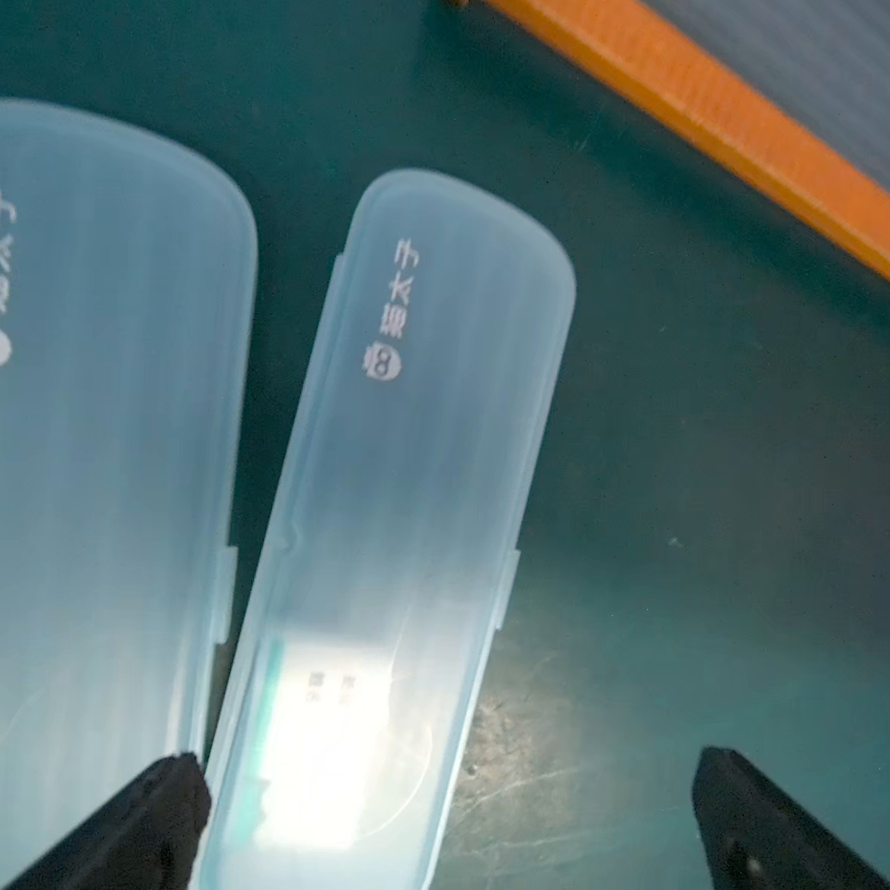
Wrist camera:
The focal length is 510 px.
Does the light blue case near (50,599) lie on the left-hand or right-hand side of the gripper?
The light blue case near (50,599) lies to the gripper's left.
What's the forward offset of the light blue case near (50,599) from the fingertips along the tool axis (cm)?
Counting only the direction the gripper points, the light blue case near (50,599) is ahead of the jaw tips by 4.5 centimetres.
